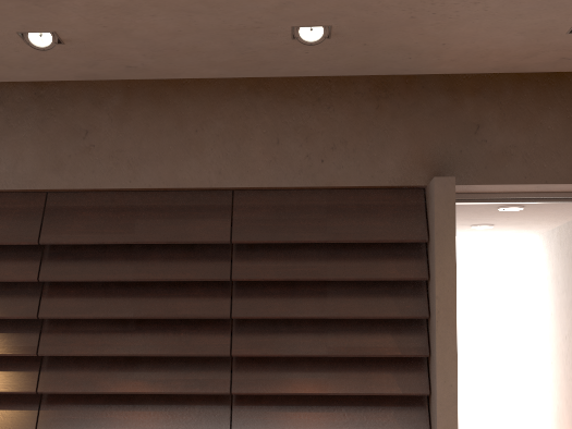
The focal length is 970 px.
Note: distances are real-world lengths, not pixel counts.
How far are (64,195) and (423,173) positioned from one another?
1856mm

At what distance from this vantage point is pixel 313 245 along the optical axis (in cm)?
494

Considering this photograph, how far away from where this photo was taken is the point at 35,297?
4.87 meters

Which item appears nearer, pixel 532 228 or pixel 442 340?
pixel 442 340

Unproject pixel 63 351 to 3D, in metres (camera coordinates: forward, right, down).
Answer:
(4.79, -1.12, 0.69)

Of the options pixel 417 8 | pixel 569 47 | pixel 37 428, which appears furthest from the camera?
pixel 37 428

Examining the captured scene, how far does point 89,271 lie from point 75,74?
0.98m

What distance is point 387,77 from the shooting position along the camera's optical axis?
5.02 metres

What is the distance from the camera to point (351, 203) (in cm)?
498

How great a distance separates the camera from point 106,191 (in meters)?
5.04

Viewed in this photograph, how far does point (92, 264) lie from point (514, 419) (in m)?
2.34

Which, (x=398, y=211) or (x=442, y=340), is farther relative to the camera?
(x=398, y=211)

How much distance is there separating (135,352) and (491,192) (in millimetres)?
2042

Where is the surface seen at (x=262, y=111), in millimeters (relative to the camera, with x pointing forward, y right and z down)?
(5010, -125, -525)

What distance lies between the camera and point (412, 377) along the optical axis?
479 centimetres

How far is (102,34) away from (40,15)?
0.32 metres

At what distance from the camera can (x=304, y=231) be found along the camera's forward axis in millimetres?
4873

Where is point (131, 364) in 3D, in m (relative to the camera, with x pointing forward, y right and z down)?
(4.85, -0.79, 0.76)

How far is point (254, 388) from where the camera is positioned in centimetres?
476

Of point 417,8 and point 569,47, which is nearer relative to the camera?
point 417,8

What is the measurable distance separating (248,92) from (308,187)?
1.91ft

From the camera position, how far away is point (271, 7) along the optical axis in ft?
12.5

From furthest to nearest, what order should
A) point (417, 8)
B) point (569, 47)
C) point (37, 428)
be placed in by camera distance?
1. point (37, 428)
2. point (569, 47)
3. point (417, 8)
